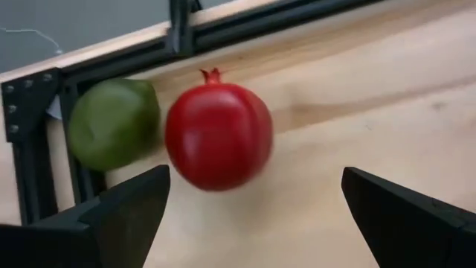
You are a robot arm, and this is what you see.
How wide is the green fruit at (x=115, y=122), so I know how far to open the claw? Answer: 84 millimetres
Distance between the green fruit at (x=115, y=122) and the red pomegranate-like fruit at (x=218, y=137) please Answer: 89 millimetres
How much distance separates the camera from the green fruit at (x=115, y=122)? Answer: 190 millimetres
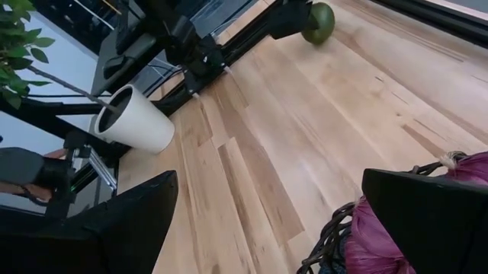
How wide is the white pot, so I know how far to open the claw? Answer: 157 millimetres
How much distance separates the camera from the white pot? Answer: 525 millimetres
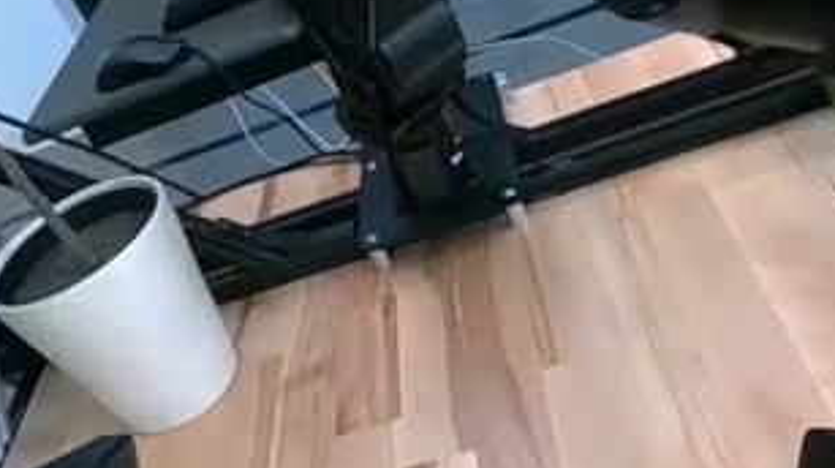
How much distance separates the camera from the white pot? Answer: 529 millimetres
